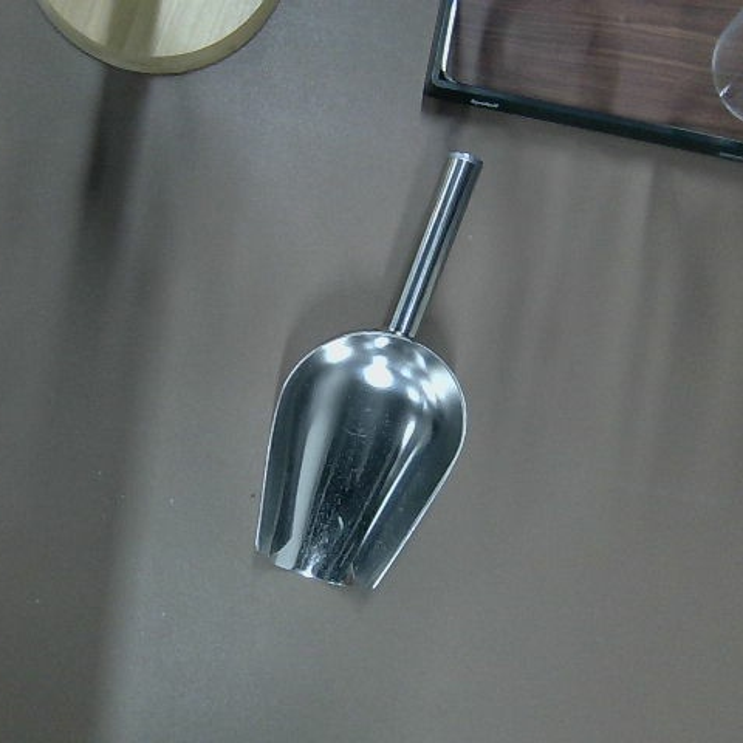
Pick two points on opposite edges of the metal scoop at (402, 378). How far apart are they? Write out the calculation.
True span ≈ 7.8 cm
Endpoints: (336, 337), (466, 417)
Span in pixels = √((466 − 336)² + (417 − 337)²) = 153 px
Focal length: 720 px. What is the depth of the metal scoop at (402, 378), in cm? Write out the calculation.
Distance = focal length × true span ÷ span in pixels = 720 × 7.8 ÷ 153 = 36.7 cm
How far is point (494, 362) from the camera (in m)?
0.41
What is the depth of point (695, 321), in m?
0.41
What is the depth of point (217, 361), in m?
0.40
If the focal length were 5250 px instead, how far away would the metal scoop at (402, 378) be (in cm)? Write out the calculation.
Distance = focal length × true span ÷ span in pixels = 5250 × 7.8 ÷ 153 = 267.6 cm
